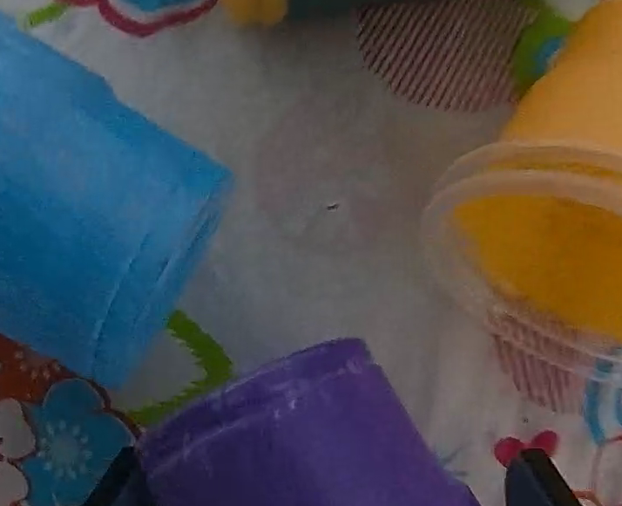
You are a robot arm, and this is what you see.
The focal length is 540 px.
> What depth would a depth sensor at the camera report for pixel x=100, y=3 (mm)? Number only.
151
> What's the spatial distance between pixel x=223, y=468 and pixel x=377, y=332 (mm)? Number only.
60
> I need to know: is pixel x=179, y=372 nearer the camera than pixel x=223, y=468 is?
no
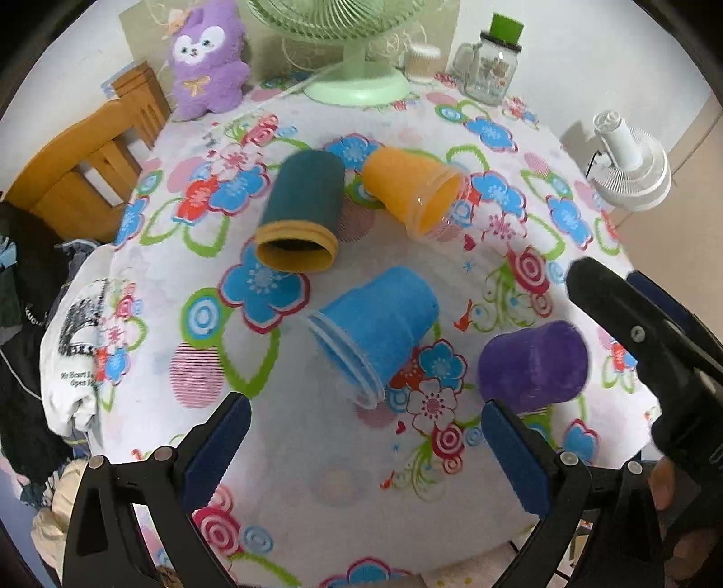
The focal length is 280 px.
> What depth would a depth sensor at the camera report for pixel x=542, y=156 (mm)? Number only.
317
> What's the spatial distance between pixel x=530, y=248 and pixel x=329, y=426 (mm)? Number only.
265
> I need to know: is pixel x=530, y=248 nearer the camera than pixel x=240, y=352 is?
no
